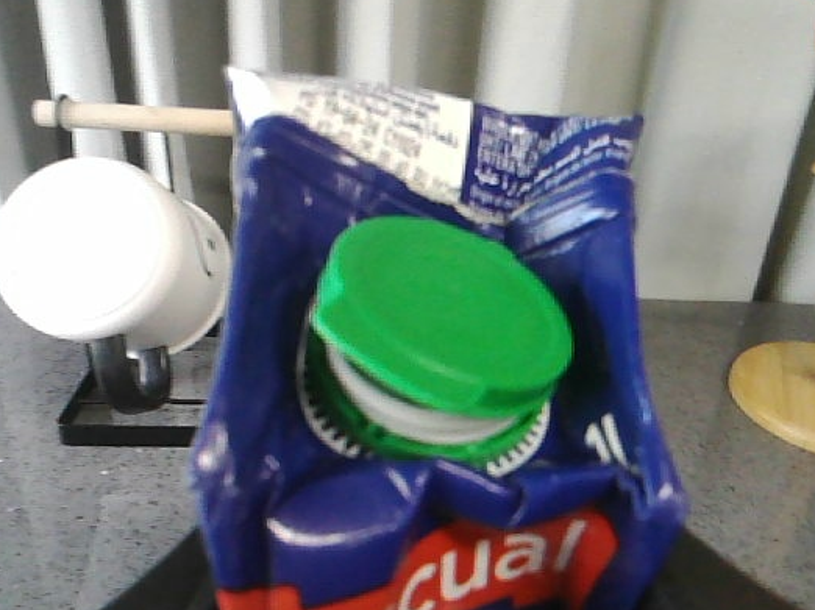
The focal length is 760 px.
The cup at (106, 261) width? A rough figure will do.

4 inches.

